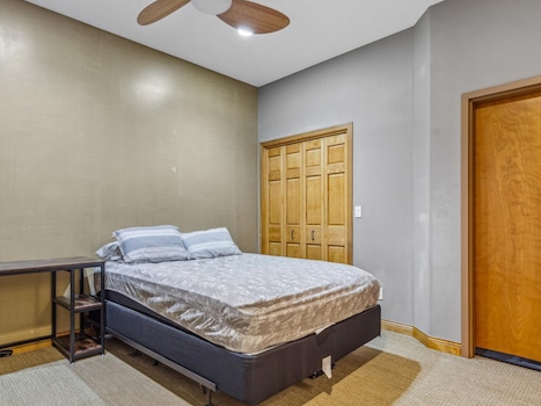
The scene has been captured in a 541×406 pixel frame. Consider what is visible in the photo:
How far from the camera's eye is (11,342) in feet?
9.22

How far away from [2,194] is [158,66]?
2.06 metres

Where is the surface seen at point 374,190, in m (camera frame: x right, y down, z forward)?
(1.08, -0.13, 3.85)

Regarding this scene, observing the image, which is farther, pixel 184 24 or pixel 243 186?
pixel 243 186

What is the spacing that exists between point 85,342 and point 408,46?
4.07 metres

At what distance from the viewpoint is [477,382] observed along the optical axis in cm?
257

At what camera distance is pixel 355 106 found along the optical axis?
158 inches

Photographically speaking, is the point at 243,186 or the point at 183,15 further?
the point at 243,186

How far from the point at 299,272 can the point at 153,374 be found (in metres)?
1.30

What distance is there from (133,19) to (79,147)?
1.31 m

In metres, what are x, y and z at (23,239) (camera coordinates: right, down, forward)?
(-2.09, 0.31, 2.90)

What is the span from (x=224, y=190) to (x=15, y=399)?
9.91ft

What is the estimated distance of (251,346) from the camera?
1.91 meters

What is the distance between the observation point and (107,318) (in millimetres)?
2973

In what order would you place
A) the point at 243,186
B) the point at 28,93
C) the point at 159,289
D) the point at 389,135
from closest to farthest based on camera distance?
the point at 159,289, the point at 28,93, the point at 389,135, the point at 243,186

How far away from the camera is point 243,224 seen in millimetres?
4862

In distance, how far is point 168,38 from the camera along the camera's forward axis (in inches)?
144

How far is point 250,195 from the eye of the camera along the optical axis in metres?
5.00

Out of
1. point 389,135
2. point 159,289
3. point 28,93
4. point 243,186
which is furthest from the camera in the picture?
point 243,186

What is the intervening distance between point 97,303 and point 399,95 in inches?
134

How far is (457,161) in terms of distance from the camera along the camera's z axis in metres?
3.11

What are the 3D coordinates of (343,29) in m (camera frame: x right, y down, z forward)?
(0.70, -1.70, 3.59)

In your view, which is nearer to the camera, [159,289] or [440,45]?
[159,289]
